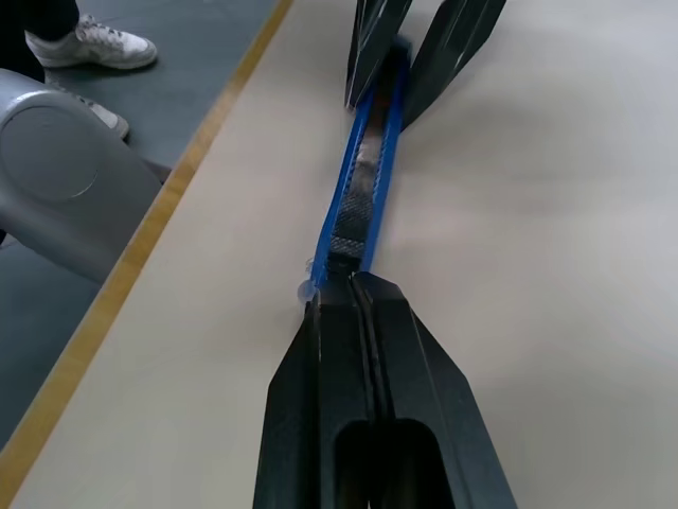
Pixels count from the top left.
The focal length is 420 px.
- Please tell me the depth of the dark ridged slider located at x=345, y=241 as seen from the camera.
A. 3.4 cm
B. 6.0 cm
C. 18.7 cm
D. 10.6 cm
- D
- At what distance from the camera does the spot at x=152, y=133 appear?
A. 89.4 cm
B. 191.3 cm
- A
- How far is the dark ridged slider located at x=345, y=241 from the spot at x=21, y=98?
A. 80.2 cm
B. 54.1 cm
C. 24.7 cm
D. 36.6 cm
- C
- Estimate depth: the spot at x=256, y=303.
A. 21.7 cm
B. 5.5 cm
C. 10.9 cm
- C
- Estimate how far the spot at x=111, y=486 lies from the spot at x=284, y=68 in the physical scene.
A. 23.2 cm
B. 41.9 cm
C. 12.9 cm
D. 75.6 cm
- C
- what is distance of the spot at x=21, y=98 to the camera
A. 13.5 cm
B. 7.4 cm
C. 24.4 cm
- C
